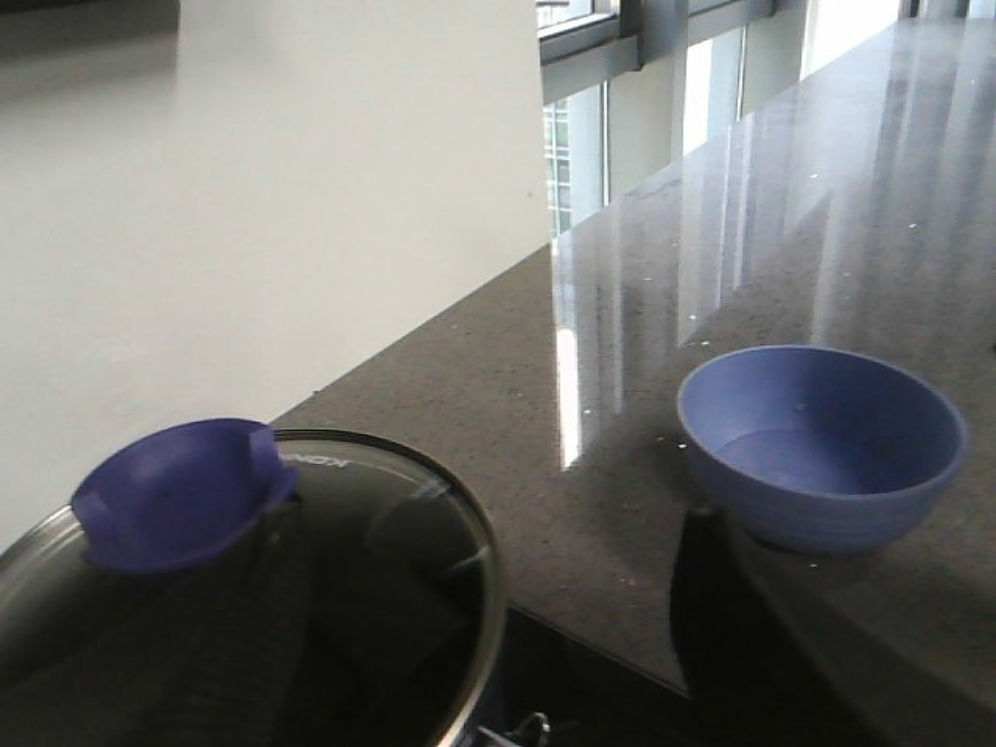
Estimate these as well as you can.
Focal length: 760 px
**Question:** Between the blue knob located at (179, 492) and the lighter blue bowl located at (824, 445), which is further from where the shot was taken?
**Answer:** the lighter blue bowl

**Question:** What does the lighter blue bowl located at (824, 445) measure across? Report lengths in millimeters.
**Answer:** 139 millimeters

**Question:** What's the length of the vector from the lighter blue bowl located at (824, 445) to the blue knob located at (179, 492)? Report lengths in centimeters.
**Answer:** 39.9 centimeters

